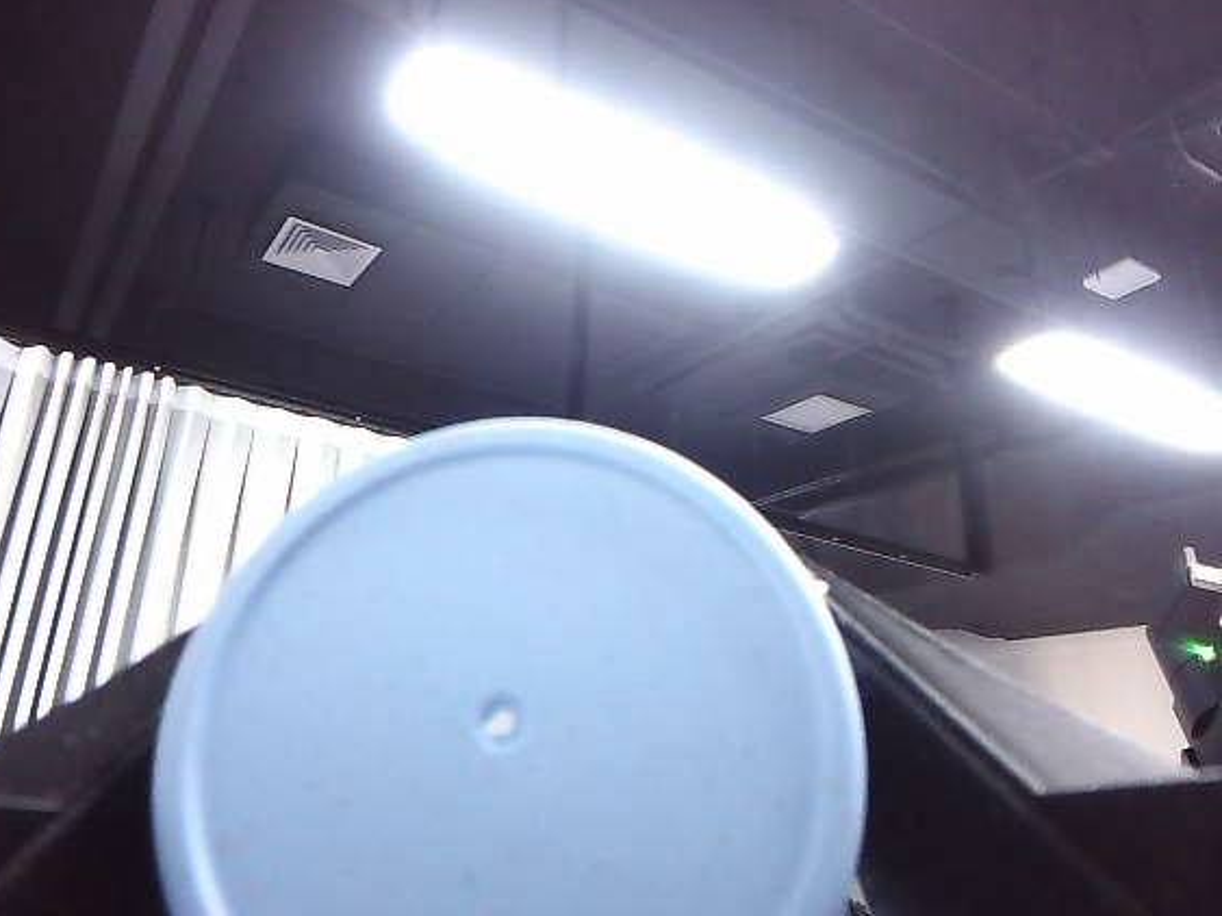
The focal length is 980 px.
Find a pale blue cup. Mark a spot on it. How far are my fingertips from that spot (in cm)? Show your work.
Where the fingertips would meet: at (542, 595), depth ≈ 13.3 cm
Pale blue cup: at (508, 680), depth ≈ 9.9 cm
Forward = object depth - fingertip depth = 9.9 - 13.3 = -3.4 cm
Right of the fingertips ≈ -0.3 cm
Down from the fingertips ≈ 0.2 cm
Distance = √(forward² + right² + down²) = √((-3.4)² + (-0.3)² + 0.2²) = 3.4 cm
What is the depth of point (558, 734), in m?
0.10
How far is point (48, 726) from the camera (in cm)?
9.2
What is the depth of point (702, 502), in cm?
10.8
